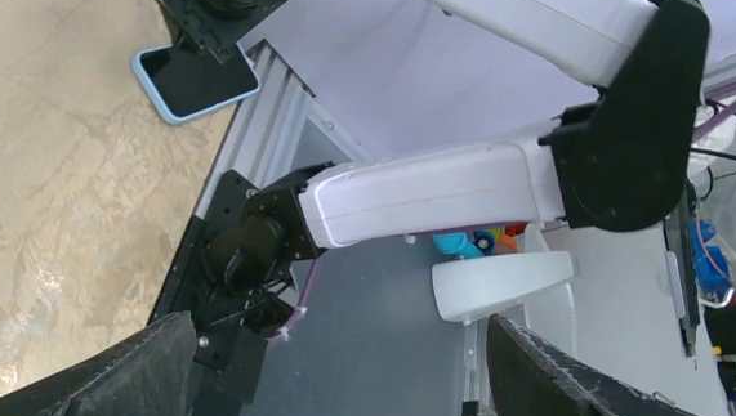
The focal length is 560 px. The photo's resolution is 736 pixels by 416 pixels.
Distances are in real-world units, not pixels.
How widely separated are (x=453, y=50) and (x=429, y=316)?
1.249 feet

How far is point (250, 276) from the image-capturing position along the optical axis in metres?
0.469

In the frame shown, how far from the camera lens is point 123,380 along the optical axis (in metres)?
0.102

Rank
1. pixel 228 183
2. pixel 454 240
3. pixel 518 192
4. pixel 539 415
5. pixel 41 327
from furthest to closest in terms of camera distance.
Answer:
pixel 454 240 → pixel 228 183 → pixel 41 327 → pixel 518 192 → pixel 539 415

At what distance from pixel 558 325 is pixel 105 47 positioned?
1.089 meters

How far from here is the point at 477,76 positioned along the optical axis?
2.239ft

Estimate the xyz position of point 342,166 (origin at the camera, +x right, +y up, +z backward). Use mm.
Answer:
(-21, 32, -443)

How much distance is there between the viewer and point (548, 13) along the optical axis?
12.19 inches

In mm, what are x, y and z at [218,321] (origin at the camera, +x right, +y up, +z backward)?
(-137, -104, -502)

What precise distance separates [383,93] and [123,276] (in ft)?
1.337

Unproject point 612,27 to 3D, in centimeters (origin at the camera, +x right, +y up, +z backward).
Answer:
(13.1, 9.6, -29.8)

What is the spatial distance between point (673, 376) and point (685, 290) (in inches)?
75.56

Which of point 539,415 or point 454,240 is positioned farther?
point 454,240

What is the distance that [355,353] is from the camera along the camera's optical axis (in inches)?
25.84

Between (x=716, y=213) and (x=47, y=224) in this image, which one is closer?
(x=47, y=224)

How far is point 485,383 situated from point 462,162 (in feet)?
2.027

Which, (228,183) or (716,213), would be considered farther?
(716,213)

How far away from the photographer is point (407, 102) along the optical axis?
0.732 m

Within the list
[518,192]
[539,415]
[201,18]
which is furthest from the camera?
[201,18]

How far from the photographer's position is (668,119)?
0.981 ft

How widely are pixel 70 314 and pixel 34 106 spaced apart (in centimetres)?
16.9

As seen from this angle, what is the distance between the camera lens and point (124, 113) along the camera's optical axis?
0.509 metres

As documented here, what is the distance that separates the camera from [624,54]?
0.987 feet
